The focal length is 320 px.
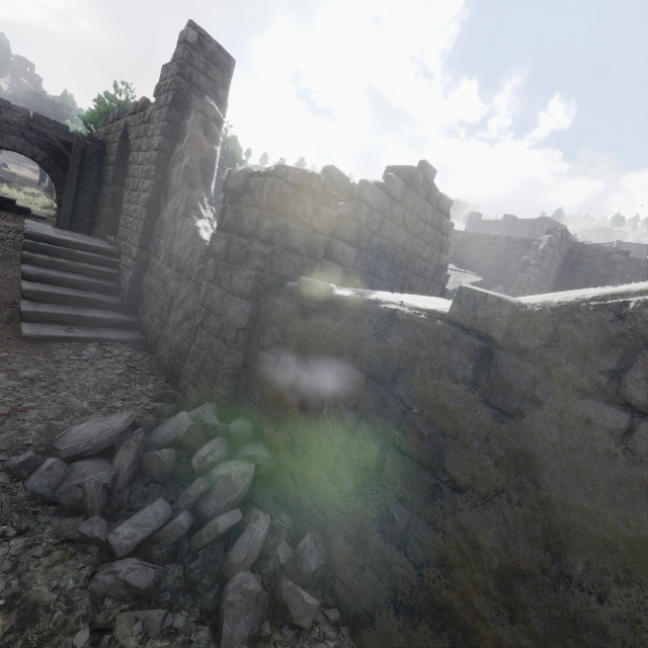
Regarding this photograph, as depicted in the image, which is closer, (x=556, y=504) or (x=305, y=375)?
(x=556, y=504)

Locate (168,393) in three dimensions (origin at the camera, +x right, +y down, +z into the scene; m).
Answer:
(-3.08, 1.37, 6.41)

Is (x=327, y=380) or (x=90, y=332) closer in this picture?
(x=327, y=380)

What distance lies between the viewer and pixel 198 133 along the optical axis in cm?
758

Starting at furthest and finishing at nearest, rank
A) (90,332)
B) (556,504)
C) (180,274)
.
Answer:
(90,332)
(180,274)
(556,504)

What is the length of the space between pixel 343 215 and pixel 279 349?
323cm

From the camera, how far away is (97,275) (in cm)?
961

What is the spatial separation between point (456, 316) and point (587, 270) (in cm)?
2018

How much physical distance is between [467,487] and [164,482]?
349 cm

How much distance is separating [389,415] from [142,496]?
3.08m

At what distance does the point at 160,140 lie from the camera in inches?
317

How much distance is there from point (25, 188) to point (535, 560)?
169ft

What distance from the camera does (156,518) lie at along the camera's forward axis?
3.56 metres

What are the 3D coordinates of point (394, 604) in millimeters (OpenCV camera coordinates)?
(676, 2700, 3113)

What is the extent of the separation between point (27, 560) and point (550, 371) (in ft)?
16.1

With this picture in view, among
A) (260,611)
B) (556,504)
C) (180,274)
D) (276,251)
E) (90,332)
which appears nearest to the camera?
(556,504)

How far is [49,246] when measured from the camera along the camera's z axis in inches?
362

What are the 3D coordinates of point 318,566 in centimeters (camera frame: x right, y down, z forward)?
(-6, 270, 361)

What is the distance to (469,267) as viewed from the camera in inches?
880

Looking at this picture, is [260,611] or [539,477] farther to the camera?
[260,611]

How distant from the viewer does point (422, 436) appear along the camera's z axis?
9.96 ft

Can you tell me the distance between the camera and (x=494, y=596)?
8.21ft

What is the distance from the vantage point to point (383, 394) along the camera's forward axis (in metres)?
3.45
